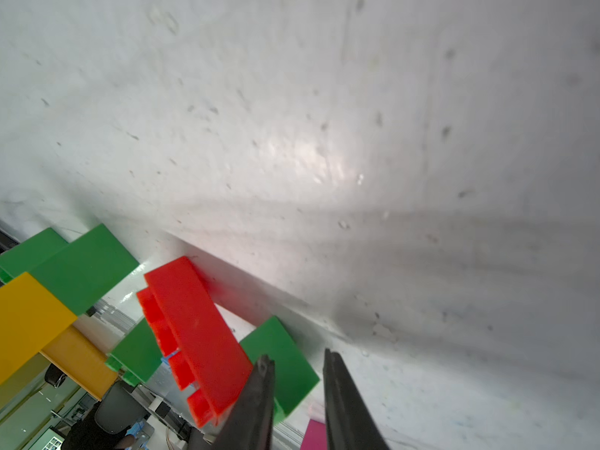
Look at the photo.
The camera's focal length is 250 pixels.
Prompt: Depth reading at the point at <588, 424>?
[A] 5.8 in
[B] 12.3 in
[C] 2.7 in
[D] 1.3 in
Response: C

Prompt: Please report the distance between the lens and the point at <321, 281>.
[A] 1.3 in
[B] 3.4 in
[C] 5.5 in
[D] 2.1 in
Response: B

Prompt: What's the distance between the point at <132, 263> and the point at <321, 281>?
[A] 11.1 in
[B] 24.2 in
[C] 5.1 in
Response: C

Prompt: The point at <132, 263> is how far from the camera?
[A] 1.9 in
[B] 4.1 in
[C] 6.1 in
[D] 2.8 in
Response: C

